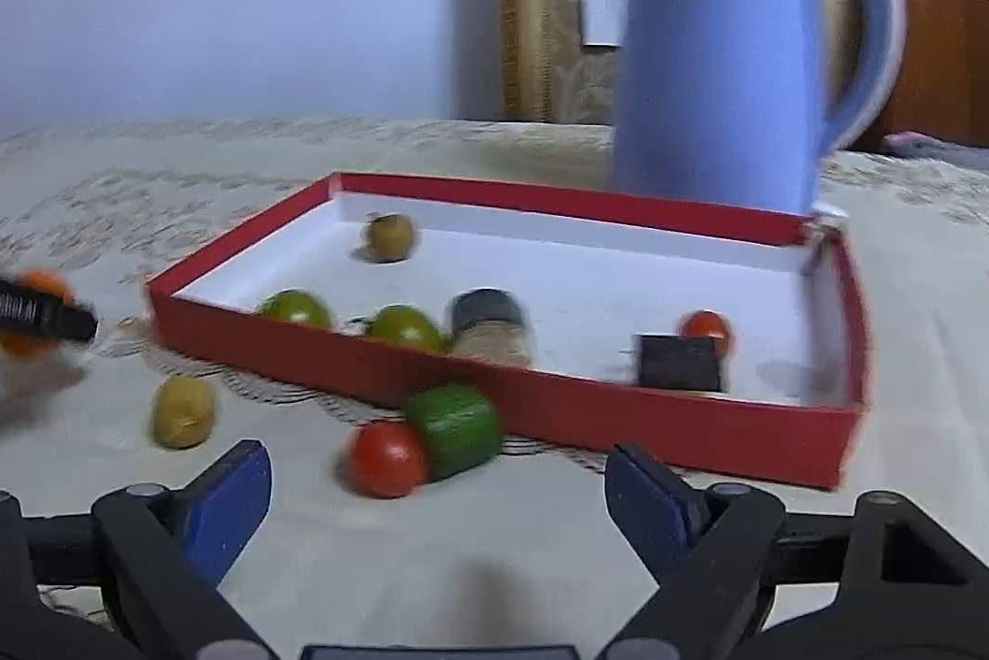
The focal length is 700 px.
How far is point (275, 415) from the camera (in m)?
0.280
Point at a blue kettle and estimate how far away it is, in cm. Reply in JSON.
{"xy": [718, 94], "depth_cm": 40.1}
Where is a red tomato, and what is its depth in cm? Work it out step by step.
Position in the image: (387, 457)
Edges: (347, 459), (426, 459)
Size in the image = 426 - 347 = 79 px
True size ≈ 2.7 cm
Depth = focal length × true size / size in the image = 700 × 2.7 / 79 = 23.9 cm
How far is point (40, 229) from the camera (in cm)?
51.1
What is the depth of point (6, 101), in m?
1.211
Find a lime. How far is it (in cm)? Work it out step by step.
Position in the image: (293, 306)
Edges: (266, 300), (329, 313)
Size in the image = √((329 - 266)² + (313 - 300)²) = 64 px
True size ≈ 2.9 cm
Depth = focal length × true size / size in the image = 700 × 2.9 / 64 = 31.7 cm
